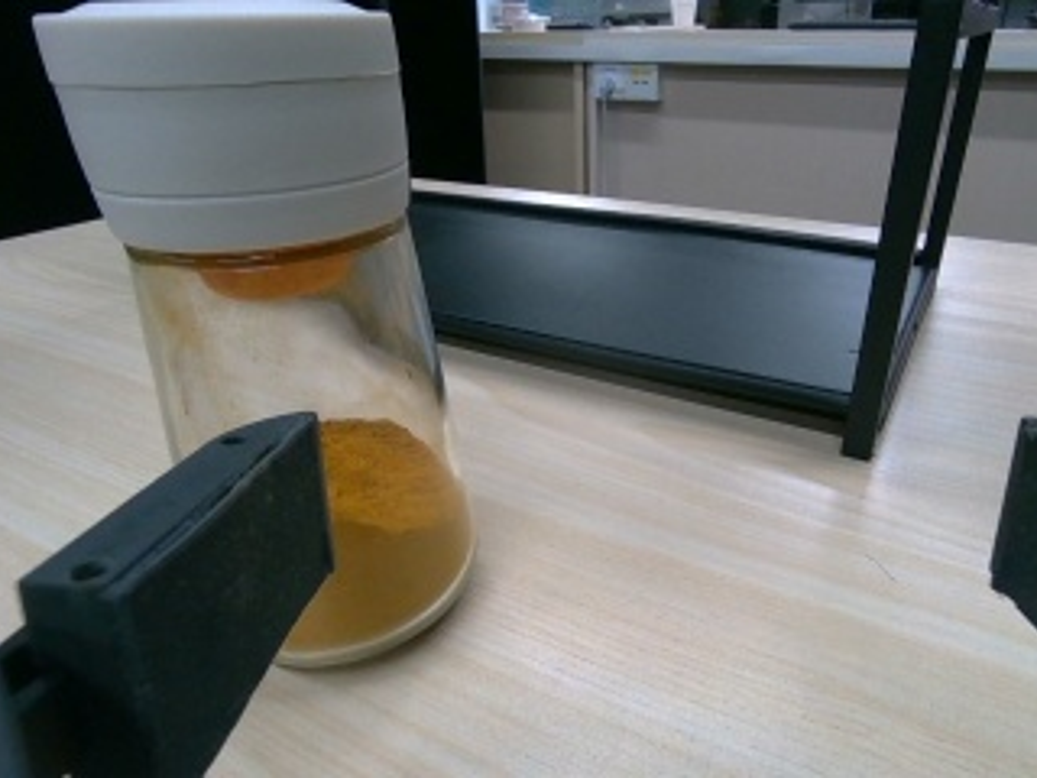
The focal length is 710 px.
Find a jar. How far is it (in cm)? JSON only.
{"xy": [231, 98], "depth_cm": 12.2}
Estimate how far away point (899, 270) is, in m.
0.23
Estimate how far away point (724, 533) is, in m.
0.23
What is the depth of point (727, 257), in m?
0.45
